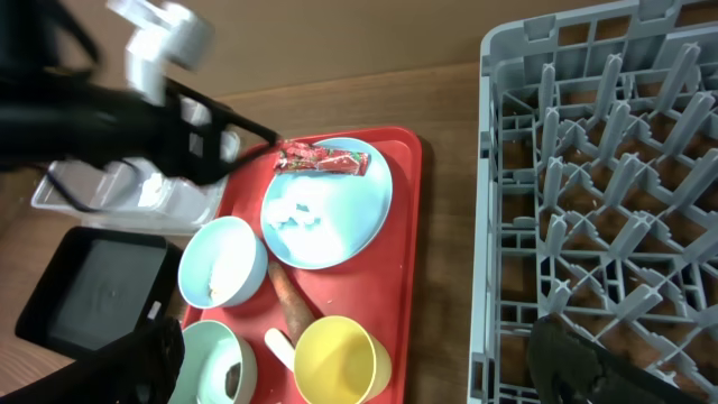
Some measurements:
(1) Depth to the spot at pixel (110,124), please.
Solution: about 25.5 cm
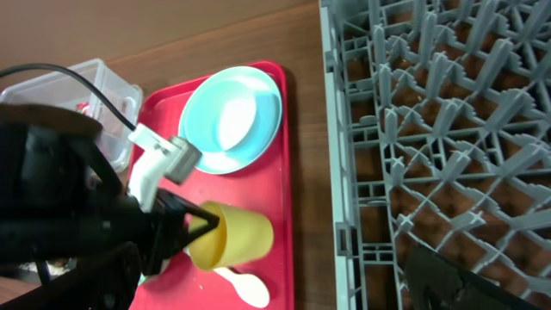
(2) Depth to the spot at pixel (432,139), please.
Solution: about 32.2 cm
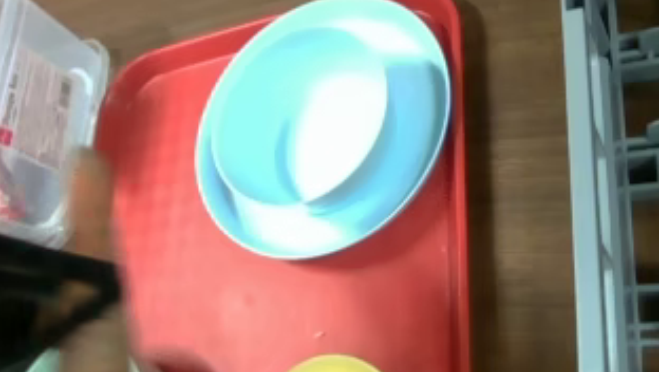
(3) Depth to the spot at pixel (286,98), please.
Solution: about 48.5 cm
